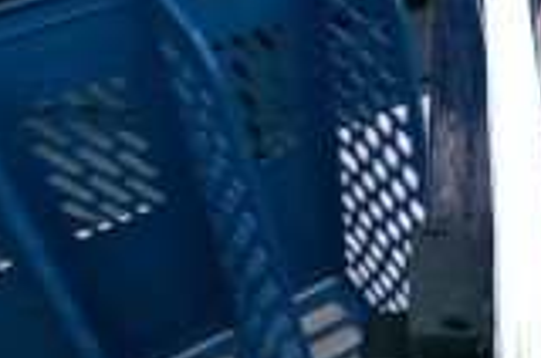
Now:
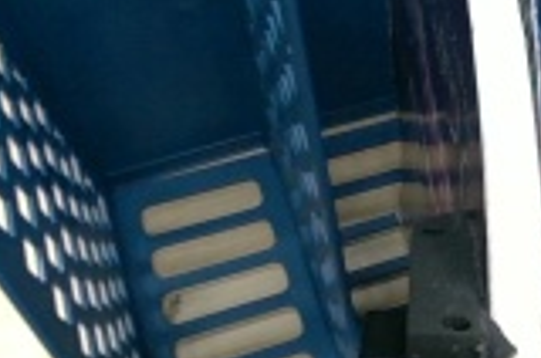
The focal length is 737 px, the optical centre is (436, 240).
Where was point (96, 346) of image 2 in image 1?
out of view
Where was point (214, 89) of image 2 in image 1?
[61, 354]
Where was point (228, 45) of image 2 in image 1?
[63, 320]
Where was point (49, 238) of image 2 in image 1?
out of view
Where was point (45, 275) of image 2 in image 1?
out of view
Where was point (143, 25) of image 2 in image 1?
out of view
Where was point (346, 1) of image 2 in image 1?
[147, 270]
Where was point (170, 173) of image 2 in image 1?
out of view
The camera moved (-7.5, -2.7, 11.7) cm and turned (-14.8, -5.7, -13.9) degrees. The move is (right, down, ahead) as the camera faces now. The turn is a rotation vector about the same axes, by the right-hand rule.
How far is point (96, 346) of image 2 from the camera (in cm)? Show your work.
Match in image 1: out of view, so can't triangulate
Depth by eye ~ 24.8 cm
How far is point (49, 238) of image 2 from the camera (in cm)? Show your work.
Match in image 1: out of view, so can't triangulate
Depth by eye ~ 22.9 cm
